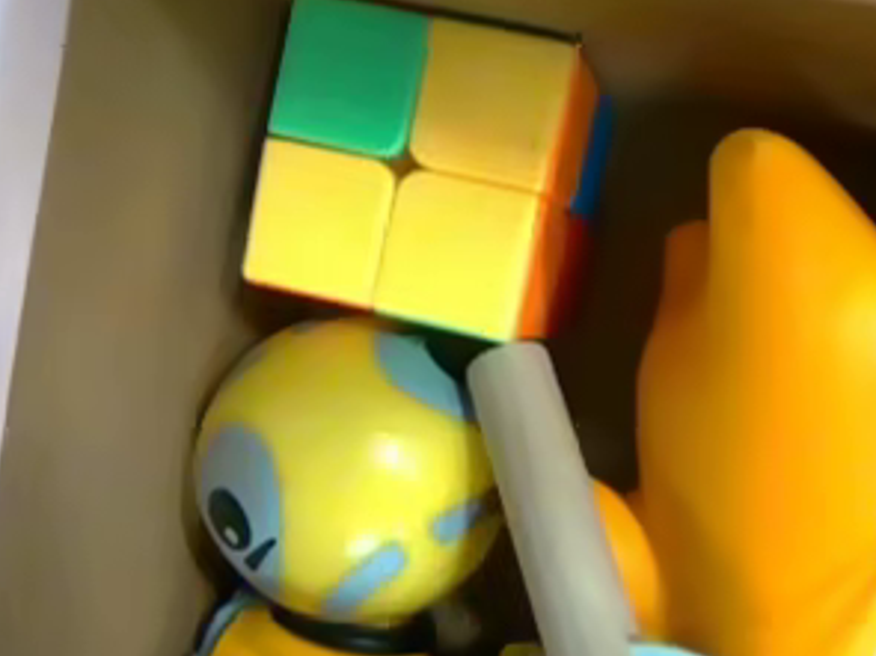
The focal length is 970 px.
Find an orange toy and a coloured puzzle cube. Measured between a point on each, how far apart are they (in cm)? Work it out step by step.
Orange toy: at (835, 417), depth ≈ 13.9 cm
Coloured puzzle cube: at (440, 114), depth ≈ 15.9 cm
Offset across the image ≈ 7.8 cm
Depth offset = 15.9 - 13.9 = 2.0 cm
Total distance = √(offset across the image² + depth offset²) = √(7.8² + 2.0²) = 8.1 cm
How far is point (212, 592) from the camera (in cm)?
20.0
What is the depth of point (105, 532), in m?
0.16
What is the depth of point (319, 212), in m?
0.16
